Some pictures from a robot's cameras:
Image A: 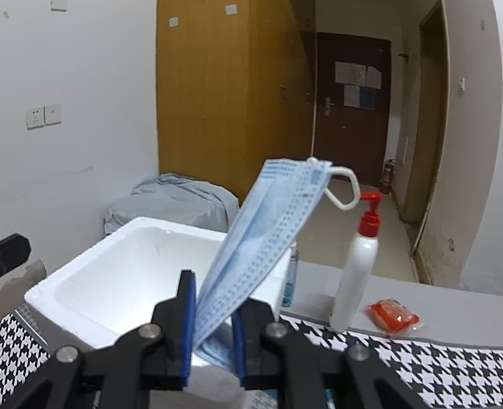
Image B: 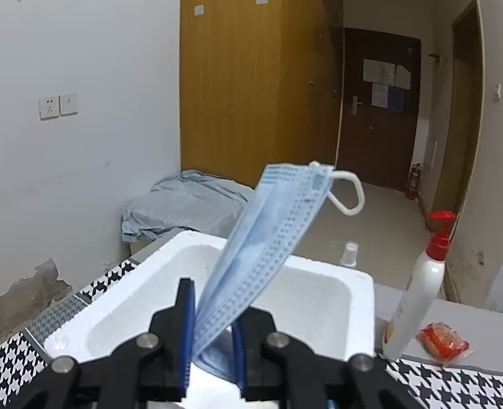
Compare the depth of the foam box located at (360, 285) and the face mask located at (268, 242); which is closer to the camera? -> the face mask
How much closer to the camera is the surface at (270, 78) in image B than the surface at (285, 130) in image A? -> 89.7 centimetres
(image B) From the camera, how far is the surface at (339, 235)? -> 225.1 centimetres
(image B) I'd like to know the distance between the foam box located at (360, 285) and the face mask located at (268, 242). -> 13.2 centimetres
